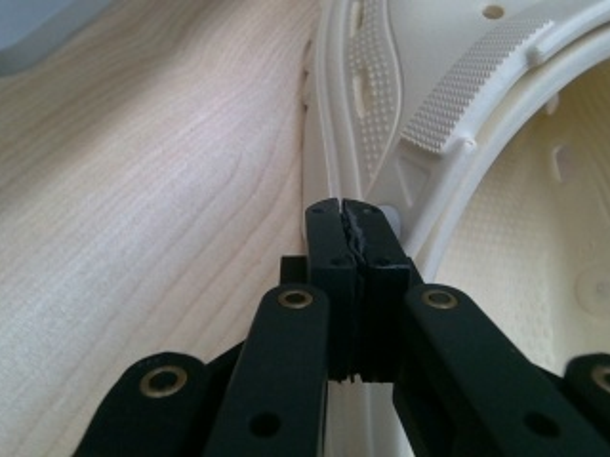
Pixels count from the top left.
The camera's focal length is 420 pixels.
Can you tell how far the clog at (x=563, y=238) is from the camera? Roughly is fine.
The clog at (x=563, y=238) sits about 18cm away.
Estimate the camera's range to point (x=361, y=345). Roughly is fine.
Its depth is about 8cm.
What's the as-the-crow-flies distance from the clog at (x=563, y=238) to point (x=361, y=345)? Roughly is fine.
Looks like 14cm.
